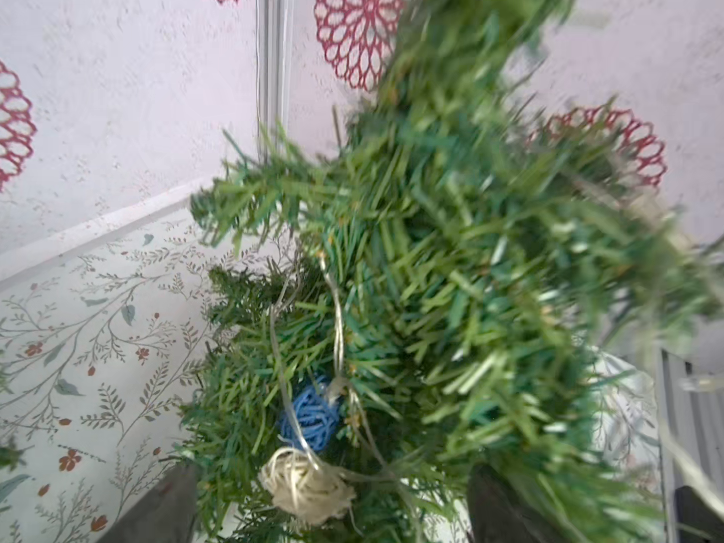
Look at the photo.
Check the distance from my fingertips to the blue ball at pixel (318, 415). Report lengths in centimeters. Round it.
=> 3 centimeters
